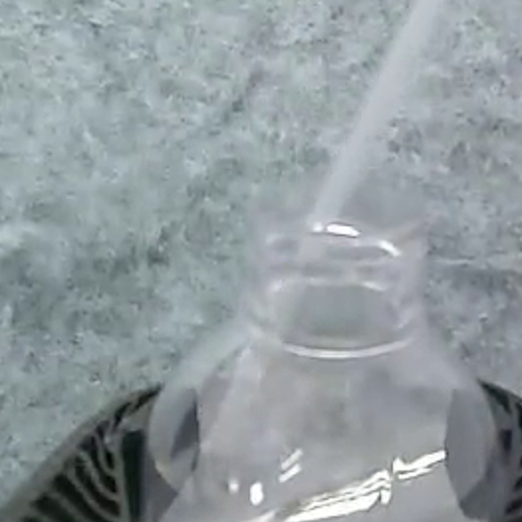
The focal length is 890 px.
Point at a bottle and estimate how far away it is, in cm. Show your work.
Position in the image: (326, 465)
Endpoints: (147, 463), (503, 463)
Span in pixels = 503 − 147 = 356 px
True span ≈ 4.7 cm
Distance = focal length × true span / span in pixels = 890 × 4.7 / 356 = 11.8 cm
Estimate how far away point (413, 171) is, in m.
0.241
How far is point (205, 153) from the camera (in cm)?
22.9
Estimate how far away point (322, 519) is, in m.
0.121
